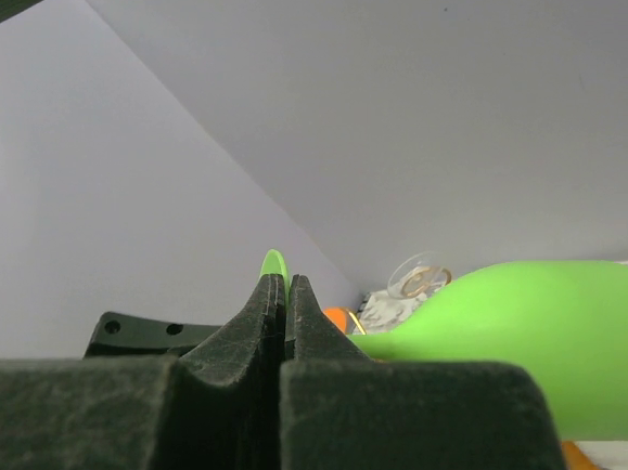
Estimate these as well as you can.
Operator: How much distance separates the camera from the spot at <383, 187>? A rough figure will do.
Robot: 32 inches.
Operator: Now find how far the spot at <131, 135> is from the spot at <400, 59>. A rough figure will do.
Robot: 20 inches.
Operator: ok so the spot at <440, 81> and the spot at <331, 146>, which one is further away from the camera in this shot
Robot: The spot at <331, 146>.
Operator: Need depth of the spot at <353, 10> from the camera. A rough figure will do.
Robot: 23 inches.
